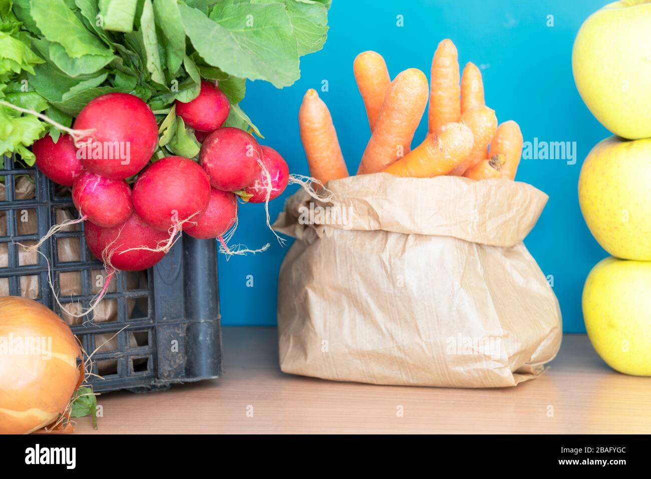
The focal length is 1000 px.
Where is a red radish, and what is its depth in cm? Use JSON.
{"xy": [117, 135], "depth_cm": 51.2}
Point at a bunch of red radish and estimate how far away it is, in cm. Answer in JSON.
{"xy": [157, 181], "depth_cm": 53.0}
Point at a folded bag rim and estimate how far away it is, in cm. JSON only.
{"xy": [420, 208], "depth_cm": 60.2}
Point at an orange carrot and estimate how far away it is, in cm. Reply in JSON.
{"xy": [396, 121], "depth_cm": 63.3}
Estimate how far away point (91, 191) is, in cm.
53.0
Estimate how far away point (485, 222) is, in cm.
61.5
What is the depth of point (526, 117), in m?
0.763
